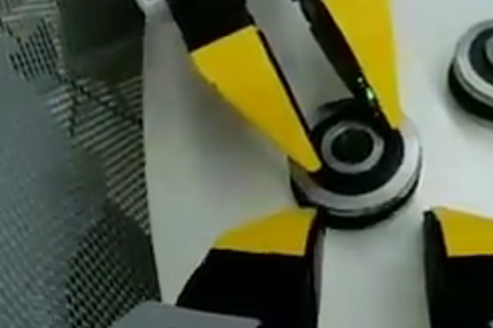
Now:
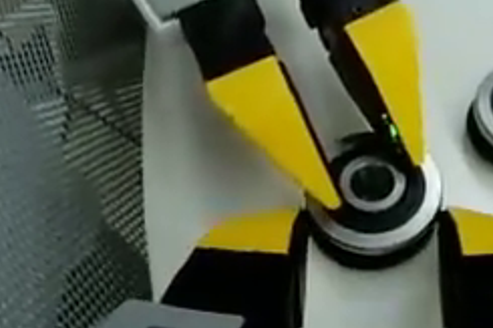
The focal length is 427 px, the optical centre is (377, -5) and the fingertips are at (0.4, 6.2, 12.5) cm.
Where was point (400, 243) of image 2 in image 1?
[380, 204]
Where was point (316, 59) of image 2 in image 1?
[298, 30]
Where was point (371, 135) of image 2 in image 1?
[350, 101]
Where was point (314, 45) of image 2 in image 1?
[296, 17]
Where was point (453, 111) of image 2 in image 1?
[433, 63]
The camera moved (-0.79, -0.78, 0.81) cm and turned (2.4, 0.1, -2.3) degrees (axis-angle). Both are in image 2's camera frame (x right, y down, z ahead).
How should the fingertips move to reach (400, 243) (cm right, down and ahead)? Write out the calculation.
Match in image 1: (380, 204)
Lens distortion: too large to triangulate
Estimated depth ≈ 10.5 cm
Right of the camera ≈ 0.7 cm
Down from the camera ≈ 6.9 cm
Offset = (right, down, depth) - fingertips = (0.7, 6.9, 10.5) - (0.4, 6.2, 12.5) = (0.3, 0.7, -2.0) cm
Would closing now pinch that exact spot? yes
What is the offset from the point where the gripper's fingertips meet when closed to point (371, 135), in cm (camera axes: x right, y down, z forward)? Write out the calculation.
Match in image 1: (350, 101)
Lens distortion: too large to triangulate
Estimated depth ≈ 13.1 cm
Right of the camera ≈ -0.2 cm
Down from the camera ≈ 4.5 cm
Offset = (right, down, depth) - fingertips = (-0.2, 4.5, 13.1) - (0.4, 6.2, 12.5) = (-0.6, -1.7, 0.6) cm
Would closing now pinch that exact spot? maybe
